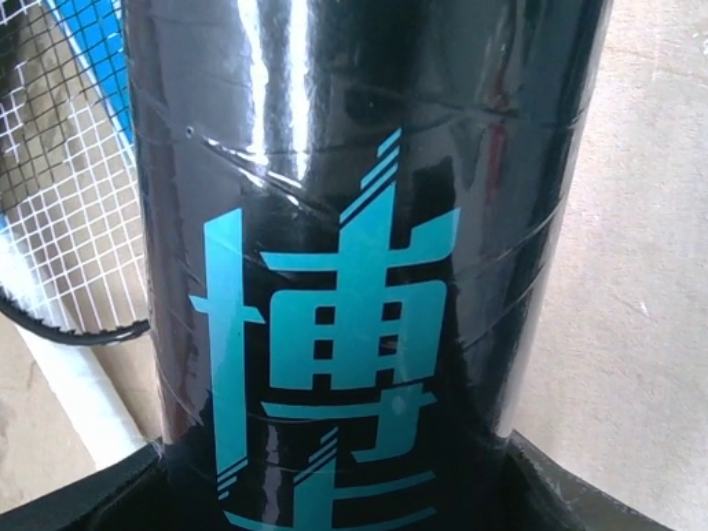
How far is the black tube from my fingertips? Answer in cm. Spell it out.
Answer:
ten centimetres
